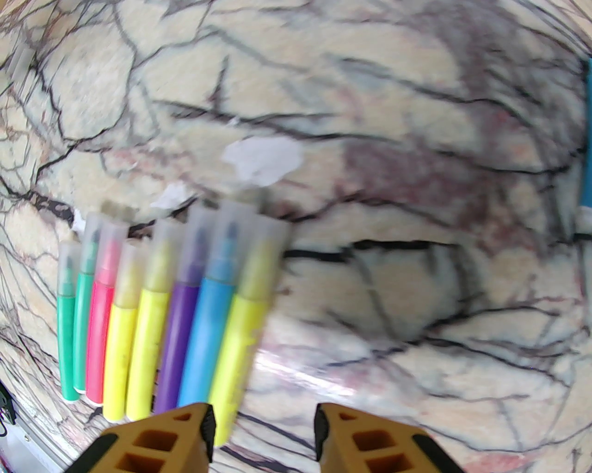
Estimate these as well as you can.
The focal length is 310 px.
Q: A vertical line starts at the photo's centre and slides sideways. To cross the lime pen at pixel (163, 253) before reaching a side edge, which way should it slide, right or left?
A. left
B. right
A: A
Q: Sweeping your gaze down the frame from its upper edge, which would you notice first, the blue pen at pixel (235, 219) or the yellow pen at pixel (251, 301)?
A. the yellow pen
B. the blue pen
A: B
